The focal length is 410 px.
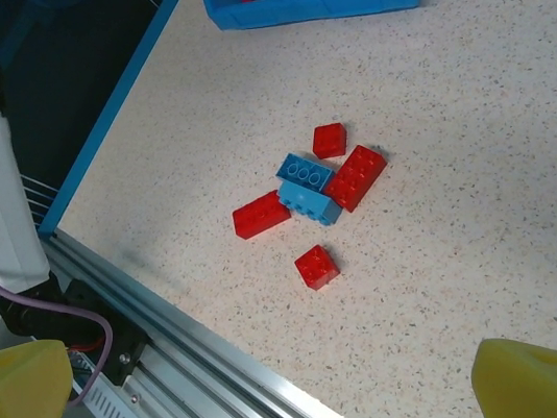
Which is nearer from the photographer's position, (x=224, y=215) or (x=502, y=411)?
(x=502, y=411)

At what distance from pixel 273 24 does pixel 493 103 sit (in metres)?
0.325

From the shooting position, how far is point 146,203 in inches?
23.71

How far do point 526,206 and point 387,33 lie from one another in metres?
0.262

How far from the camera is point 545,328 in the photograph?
30.6cm

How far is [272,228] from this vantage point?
467 millimetres

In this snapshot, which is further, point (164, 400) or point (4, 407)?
point (164, 400)

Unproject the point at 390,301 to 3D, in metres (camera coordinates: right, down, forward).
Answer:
(0.101, 0.084, 0.370)

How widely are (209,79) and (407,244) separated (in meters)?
0.414

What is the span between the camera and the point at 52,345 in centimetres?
8.6

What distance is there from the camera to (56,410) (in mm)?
87

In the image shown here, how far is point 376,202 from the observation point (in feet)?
1.356

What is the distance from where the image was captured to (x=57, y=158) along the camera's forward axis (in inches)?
30.05

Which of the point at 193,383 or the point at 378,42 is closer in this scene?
the point at 193,383

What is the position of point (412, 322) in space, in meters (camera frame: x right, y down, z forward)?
(0.115, 0.098, 0.355)

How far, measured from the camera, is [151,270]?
21.44 inches

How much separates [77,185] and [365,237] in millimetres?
574
